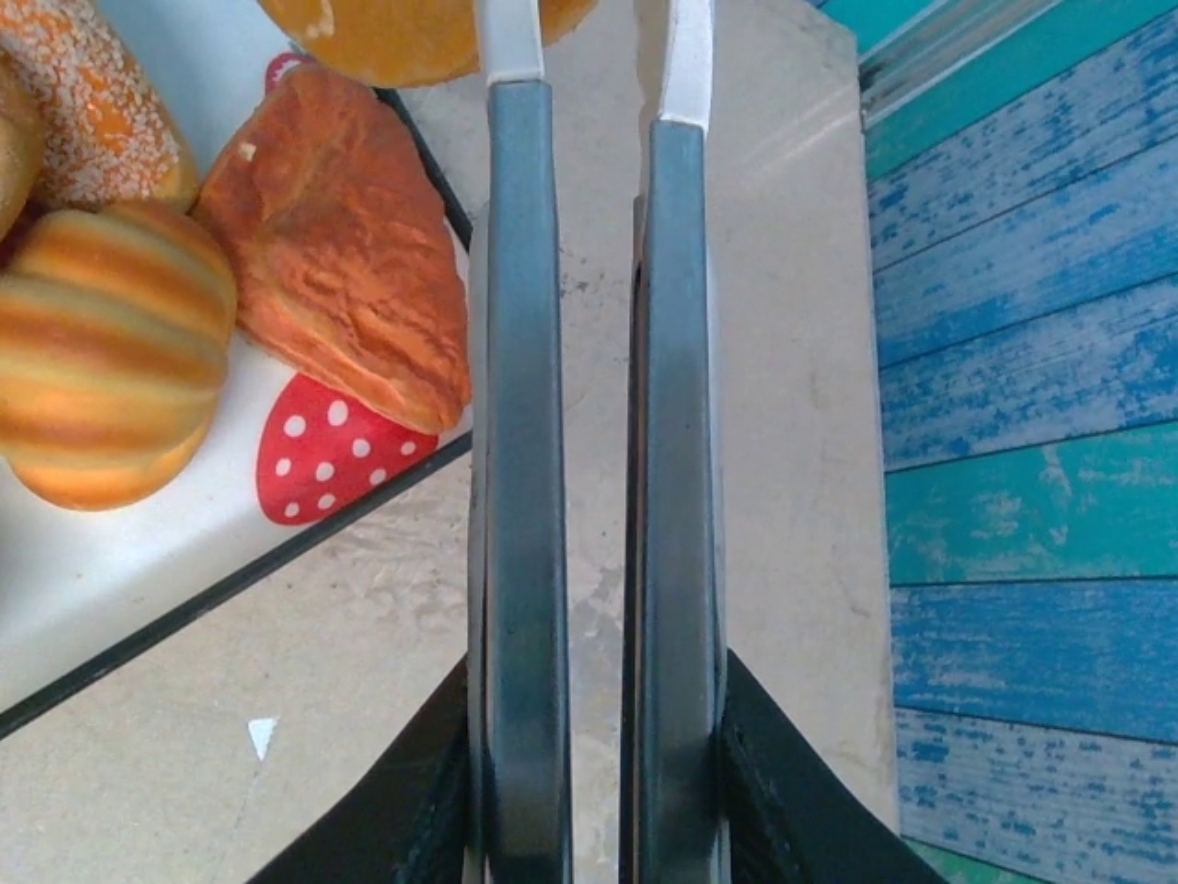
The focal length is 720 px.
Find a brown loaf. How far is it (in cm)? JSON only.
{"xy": [324, 212], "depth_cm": 24.3}
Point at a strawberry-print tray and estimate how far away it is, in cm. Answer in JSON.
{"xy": [297, 459], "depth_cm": 26.9}
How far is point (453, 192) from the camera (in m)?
0.33
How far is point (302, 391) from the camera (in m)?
0.27
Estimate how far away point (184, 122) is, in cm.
26.6
